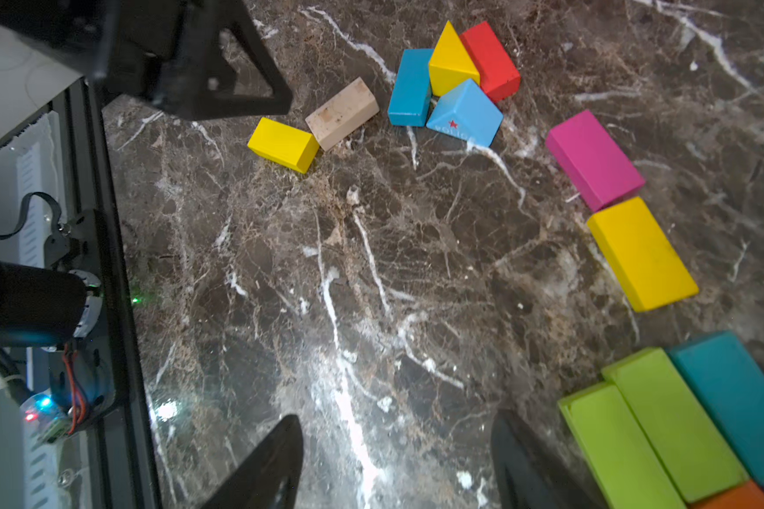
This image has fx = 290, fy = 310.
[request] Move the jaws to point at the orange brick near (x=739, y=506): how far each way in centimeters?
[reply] right: 15.7, down: 6.9
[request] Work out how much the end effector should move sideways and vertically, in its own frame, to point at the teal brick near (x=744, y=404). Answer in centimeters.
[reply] right: 16.9, down: 3.7
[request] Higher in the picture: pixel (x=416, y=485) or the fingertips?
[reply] The fingertips.
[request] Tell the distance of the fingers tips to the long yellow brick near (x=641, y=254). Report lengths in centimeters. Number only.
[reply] 17.0
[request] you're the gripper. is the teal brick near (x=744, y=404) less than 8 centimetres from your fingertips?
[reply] No.
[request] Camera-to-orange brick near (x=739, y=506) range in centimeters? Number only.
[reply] 13.6
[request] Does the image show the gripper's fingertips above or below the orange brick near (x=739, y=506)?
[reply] Above.
